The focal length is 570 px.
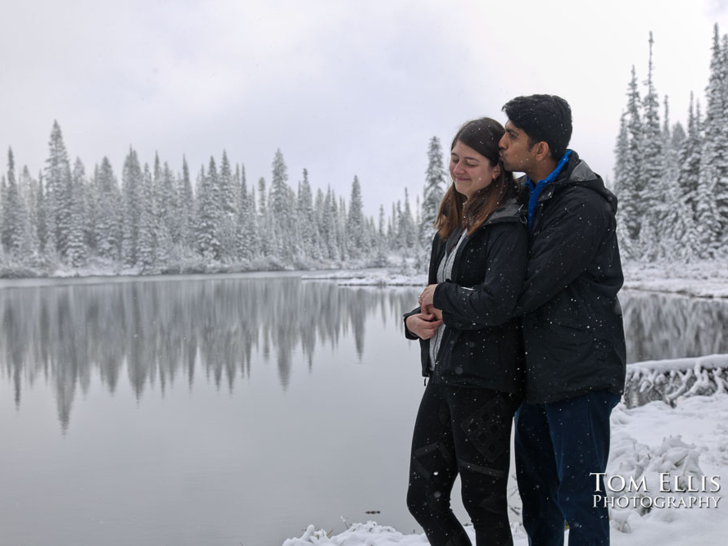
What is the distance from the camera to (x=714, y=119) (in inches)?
1306

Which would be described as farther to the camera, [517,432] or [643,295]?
[643,295]

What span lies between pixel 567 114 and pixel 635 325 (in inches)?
575

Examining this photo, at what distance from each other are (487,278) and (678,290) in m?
26.6

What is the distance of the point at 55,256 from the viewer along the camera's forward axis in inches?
2407

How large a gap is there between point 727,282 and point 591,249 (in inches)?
1099

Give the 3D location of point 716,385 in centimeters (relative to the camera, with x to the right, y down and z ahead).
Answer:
(469, 149, 772)

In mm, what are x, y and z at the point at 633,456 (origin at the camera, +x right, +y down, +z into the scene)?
(2207, 1503, 4737)

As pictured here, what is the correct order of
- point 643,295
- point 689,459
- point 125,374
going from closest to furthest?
point 689,459
point 125,374
point 643,295

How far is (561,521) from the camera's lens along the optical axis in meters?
2.68

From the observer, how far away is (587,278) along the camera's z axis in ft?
7.53

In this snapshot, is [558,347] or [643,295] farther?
[643,295]

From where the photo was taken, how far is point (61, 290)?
37301 millimetres

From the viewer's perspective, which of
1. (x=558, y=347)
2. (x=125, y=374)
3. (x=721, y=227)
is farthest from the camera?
(x=721, y=227)

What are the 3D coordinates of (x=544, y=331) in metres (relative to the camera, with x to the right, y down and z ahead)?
(0.73, 0.24, 2.32)

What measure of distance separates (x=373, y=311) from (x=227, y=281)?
2792 centimetres

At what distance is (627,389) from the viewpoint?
789 cm

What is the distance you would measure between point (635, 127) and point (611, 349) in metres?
43.8

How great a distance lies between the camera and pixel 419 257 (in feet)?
155

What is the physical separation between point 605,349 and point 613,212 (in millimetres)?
549

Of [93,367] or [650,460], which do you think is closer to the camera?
[650,460]

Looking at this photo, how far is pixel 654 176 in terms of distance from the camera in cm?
3968

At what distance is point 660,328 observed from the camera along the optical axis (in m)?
14.7
